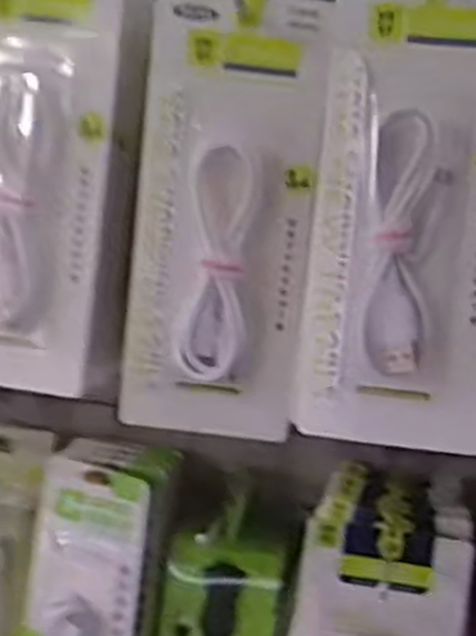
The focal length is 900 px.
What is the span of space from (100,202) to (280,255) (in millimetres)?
88

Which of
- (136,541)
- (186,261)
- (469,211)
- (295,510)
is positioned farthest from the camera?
(295,510)

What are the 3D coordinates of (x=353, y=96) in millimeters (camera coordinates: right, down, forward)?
(50, -96, 388)

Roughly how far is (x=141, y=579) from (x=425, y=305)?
0.309 m

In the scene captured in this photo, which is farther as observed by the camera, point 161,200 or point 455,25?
point 161,200

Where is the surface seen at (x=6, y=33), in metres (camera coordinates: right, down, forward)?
(-0.109, -0.134, 0.432)

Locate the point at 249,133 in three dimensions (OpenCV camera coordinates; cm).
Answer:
(0.6, -8.5, 41.8)

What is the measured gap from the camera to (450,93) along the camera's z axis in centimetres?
37.9

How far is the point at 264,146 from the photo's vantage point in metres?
0.418

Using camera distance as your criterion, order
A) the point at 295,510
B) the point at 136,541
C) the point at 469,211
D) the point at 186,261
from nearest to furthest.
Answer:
the point at 469,211
the point at 186,261
the point at 136,541
the point at 295,510

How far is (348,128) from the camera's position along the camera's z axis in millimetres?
387

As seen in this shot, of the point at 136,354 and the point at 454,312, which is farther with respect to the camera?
the point at 136,354

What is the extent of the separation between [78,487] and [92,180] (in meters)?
0.247

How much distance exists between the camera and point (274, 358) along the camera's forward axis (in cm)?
43.6

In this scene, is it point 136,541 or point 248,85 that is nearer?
point 248,85

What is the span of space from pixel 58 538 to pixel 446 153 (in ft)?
1.225

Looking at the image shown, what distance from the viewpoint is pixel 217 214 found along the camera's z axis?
422 millimetres

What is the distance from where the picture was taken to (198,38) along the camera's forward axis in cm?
41.2

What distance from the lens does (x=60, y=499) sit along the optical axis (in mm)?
605

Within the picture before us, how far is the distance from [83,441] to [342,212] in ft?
1.078

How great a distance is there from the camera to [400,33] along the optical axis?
389 mm

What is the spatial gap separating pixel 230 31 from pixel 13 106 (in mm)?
108

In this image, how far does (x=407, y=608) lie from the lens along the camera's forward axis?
511 millimetres
